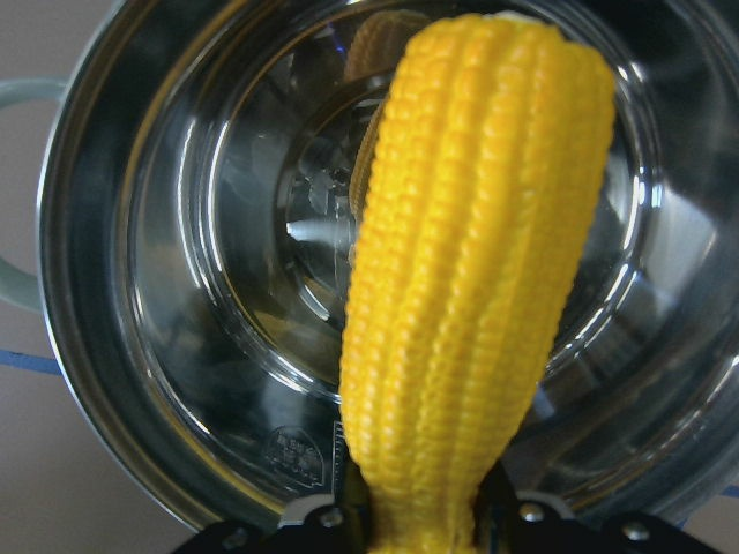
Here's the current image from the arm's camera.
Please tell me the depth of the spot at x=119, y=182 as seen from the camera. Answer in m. I'd say 0.151 m.
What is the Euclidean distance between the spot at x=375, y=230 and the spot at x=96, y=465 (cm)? Looks like 31.7 cm.
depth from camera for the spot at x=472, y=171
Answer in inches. Roughly 4.1 in.
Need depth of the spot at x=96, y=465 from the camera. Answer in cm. About 34.2 cm from the camera.
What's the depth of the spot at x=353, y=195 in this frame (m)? I'd estimate 0.229 m.
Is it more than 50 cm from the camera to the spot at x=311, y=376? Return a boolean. false
